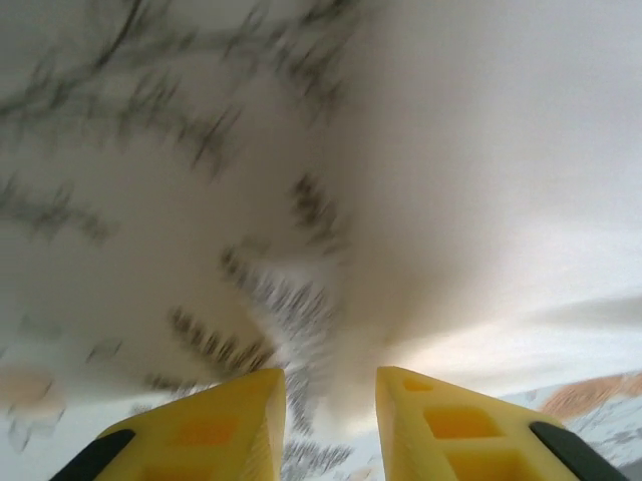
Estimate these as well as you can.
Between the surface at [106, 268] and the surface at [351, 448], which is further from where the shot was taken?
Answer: The surface at [351, 448]
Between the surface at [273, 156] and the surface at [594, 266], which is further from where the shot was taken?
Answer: The surface at [594, 266]
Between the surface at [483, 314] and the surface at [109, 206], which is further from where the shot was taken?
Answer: The surface at [483, 314]
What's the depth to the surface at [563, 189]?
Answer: 8 cm
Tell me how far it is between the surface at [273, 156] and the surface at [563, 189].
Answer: 6 cm
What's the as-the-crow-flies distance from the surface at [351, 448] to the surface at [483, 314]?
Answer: 7 cm
